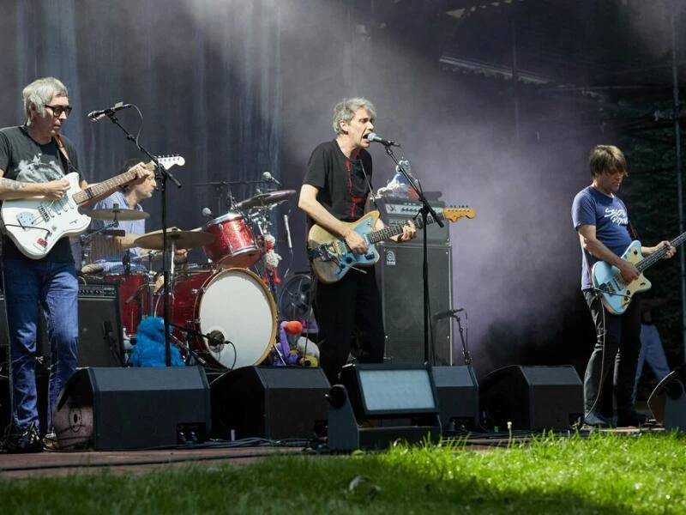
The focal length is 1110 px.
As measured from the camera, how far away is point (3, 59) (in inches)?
352

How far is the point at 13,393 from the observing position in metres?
5.84

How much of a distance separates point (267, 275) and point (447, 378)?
180 inches

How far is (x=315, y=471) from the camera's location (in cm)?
396

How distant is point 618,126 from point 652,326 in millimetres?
2741

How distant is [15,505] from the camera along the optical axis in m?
3.25

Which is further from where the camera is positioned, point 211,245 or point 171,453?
point 211,245

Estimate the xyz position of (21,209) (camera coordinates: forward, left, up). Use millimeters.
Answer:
(5820, 1679, 249)

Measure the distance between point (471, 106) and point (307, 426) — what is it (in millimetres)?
8820

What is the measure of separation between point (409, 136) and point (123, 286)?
5.14 metres

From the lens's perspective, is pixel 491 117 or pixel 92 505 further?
pixel 491 117

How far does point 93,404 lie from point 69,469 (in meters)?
0.97

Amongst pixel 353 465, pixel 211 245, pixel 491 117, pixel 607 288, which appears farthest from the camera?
pixel 491 117

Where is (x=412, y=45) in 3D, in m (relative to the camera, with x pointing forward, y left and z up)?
(13.26, -0.83, 2.52)

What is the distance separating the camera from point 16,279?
5.79 metres

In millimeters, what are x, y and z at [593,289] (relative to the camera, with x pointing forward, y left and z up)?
(7469, -1683, -216)

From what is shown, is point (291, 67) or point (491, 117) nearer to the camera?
point (291, 67)

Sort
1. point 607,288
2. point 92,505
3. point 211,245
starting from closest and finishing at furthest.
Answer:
point 92,505 < point 607,288 < point 211,245

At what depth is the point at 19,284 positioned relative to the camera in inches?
228

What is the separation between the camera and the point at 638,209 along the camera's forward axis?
55.0 feet

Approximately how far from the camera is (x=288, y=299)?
37.9 ft

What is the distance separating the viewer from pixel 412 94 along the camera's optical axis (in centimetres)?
1331

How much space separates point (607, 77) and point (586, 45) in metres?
0.93
